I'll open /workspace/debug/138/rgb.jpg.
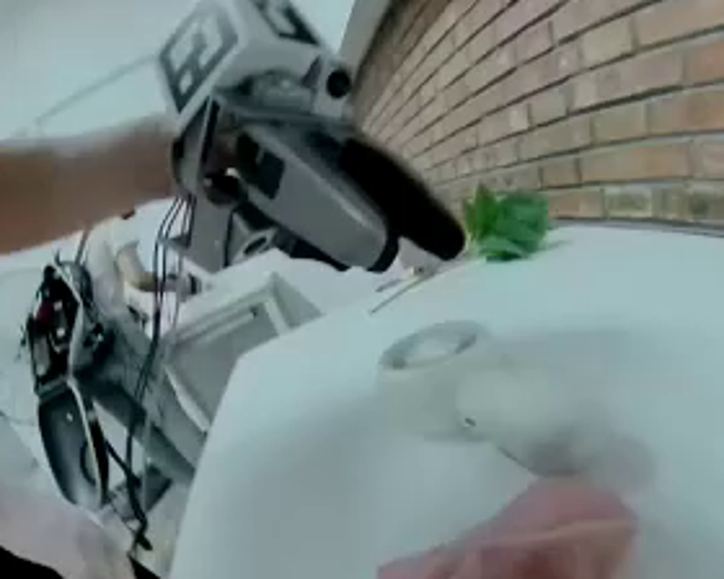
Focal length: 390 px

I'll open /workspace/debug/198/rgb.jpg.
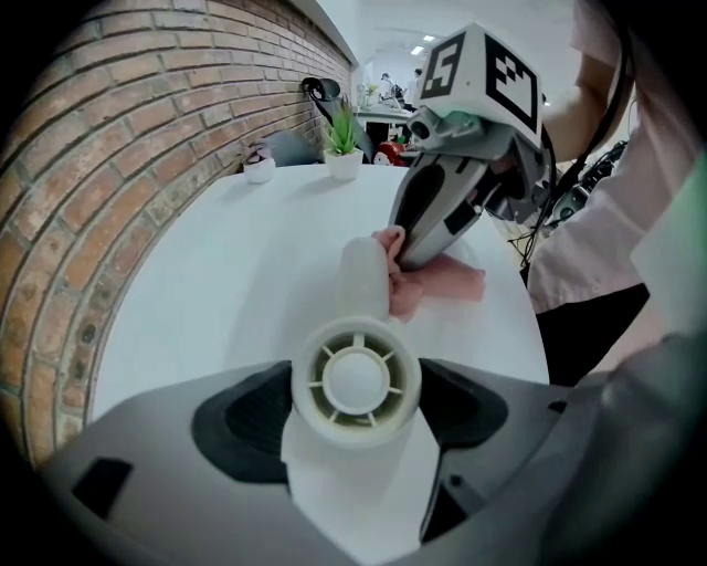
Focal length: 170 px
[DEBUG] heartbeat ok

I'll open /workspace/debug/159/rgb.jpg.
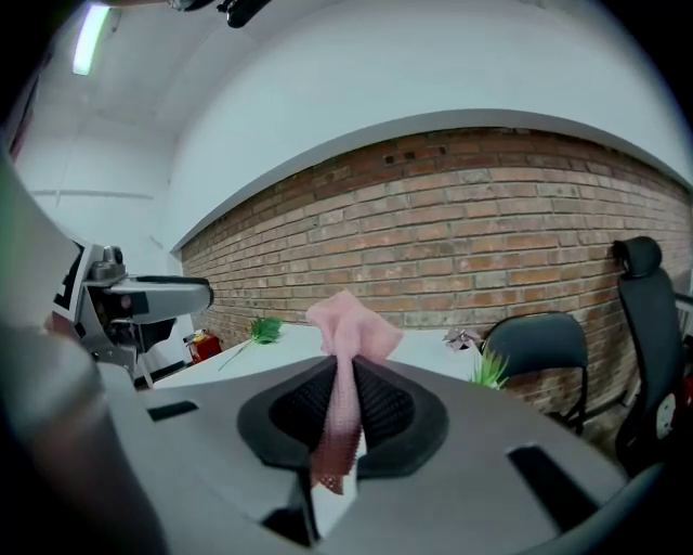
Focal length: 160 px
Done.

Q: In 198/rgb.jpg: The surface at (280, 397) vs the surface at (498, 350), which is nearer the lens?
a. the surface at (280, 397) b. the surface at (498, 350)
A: a. the surface at (280, 397)
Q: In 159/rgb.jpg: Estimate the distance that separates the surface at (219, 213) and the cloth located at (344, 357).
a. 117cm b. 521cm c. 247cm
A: a. 117cm
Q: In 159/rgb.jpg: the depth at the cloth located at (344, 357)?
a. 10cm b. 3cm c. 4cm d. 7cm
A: a. 10cm
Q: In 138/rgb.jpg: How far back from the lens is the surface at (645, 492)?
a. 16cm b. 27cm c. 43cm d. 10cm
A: d. 10cm
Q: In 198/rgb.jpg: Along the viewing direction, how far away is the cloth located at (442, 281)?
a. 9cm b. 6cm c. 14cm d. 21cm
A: c. 14cm
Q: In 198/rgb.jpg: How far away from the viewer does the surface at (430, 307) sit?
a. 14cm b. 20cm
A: a. 14cm
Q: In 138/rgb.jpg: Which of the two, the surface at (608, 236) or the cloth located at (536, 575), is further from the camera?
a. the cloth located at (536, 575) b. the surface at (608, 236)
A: b. the surface at (608, 236)
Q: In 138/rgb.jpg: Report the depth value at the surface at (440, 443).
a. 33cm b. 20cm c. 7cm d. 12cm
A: b. 20cm
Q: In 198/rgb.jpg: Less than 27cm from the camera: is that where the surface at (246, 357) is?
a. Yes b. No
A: a. Yes
